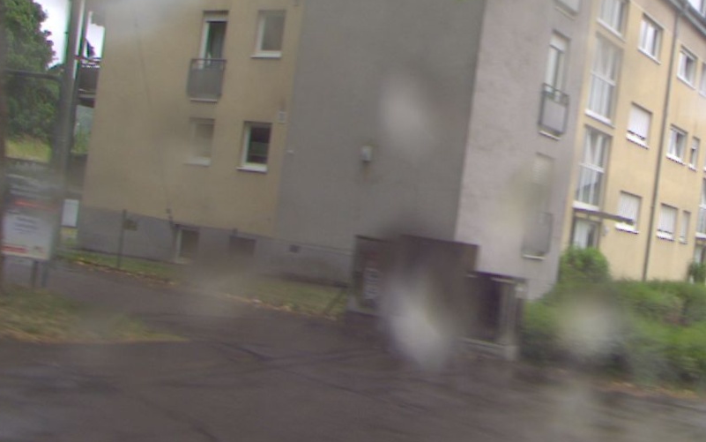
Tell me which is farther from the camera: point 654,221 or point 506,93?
point 654,221

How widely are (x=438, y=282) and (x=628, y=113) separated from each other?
16.5 m

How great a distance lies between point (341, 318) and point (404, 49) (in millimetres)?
6764

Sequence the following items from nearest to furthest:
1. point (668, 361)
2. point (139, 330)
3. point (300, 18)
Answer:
point (139, 330)
point (668, 361)
point (300, 18)

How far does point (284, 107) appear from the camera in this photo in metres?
21.8

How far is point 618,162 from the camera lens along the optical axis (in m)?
25.7

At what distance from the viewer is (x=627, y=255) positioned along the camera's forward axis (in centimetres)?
2711

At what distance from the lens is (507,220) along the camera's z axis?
60.1ft

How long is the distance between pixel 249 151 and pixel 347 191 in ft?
15.8

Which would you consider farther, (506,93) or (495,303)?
(506,93)

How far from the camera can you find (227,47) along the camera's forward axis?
23235mm

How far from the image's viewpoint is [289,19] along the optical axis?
21.9m

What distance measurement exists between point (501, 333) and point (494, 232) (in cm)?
704

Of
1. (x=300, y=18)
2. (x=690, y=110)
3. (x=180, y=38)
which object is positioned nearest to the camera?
(x=300, y=18)

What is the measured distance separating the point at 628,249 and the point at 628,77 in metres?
5.35

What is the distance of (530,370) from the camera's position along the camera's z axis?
1097 cm

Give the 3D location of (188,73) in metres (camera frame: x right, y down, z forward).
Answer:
(-4.24, -3.74, 24.13)

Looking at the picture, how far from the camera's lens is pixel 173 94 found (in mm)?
24428

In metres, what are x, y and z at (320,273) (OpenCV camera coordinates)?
(-0.65, 1.10, 19.02)

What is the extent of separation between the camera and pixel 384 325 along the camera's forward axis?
1238cm

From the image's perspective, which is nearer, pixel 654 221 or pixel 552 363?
pixel 552 363

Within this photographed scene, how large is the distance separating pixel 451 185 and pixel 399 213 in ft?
4.40

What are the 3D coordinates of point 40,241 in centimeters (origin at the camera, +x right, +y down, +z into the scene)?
(-358, 23, 1092)
